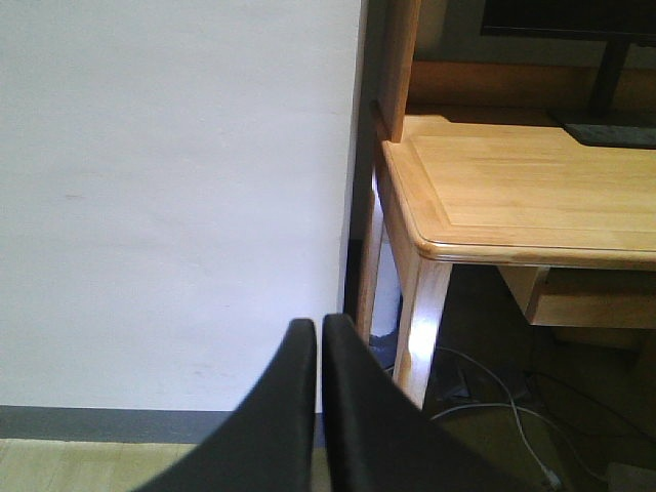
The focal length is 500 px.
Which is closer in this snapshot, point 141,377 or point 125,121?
point 125,121

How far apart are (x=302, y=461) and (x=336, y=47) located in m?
0.704

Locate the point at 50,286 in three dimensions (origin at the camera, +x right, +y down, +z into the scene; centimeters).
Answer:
(-48.1, 11.2, 92.0)

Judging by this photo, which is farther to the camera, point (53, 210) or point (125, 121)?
point (53, 210)

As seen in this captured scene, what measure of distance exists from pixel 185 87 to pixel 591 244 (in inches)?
22.34

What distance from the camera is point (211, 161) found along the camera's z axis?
79.8cm

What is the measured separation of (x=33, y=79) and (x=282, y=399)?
0.801 m

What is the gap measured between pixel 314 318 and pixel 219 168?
340mm

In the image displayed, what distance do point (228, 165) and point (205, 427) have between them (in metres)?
0.617

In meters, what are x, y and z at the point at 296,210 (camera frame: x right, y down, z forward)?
(-0.035, -0.023, 0.843)

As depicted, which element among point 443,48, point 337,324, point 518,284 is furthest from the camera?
point 443,48

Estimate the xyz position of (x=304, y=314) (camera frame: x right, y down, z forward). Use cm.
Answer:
(-2.5, 16.9, 95.4)

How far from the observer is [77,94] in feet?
2.445

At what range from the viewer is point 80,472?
1.041 m

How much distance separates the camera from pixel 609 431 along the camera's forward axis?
1.227m

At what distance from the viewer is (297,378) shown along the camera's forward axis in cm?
8.8

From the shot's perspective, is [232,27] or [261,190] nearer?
[232,27]

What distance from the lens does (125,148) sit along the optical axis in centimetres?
78.8

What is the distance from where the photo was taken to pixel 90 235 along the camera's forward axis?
866mm

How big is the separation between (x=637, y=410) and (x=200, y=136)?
1164 millimetres

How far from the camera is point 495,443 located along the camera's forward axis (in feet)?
3.893

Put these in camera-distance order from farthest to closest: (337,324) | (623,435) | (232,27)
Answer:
(623,435)
(232,27)
(337,324)

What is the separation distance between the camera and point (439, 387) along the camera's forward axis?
51.96 inches
